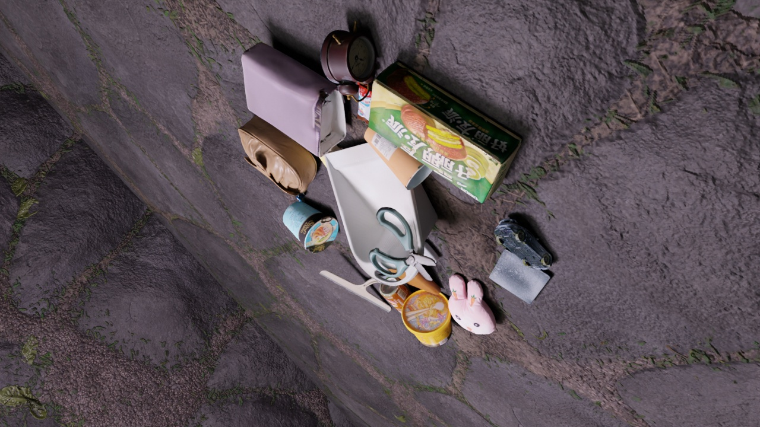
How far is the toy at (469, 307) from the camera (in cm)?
121.1
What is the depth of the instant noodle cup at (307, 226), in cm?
142.5
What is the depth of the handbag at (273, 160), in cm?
126.7
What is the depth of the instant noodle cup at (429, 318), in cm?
132.9
